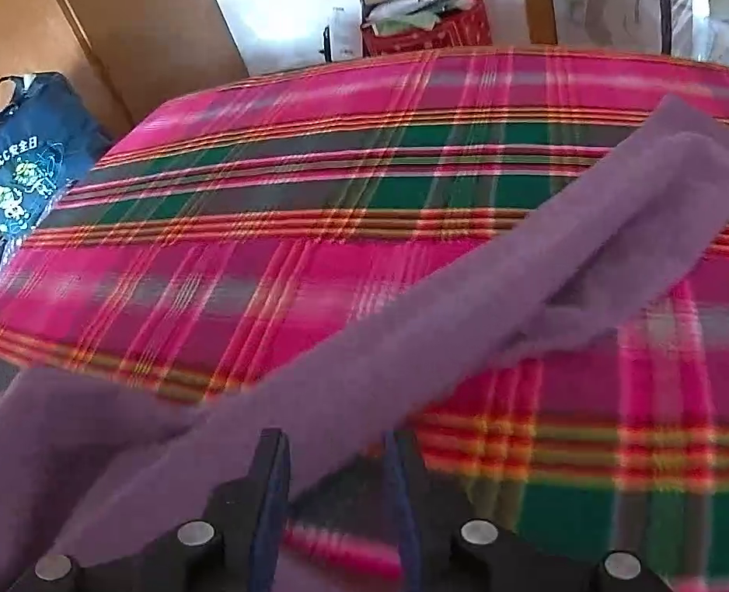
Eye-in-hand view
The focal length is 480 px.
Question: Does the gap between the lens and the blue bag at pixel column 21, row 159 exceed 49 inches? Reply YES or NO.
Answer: NO.

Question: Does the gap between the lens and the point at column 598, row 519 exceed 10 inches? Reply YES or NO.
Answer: NO.

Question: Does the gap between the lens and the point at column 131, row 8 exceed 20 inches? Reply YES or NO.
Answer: YES.

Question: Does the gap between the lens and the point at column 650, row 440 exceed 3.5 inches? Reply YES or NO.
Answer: YES.

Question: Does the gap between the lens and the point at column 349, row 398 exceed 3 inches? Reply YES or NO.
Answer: YES.

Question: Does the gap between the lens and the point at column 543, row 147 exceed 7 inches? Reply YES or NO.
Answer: YES.

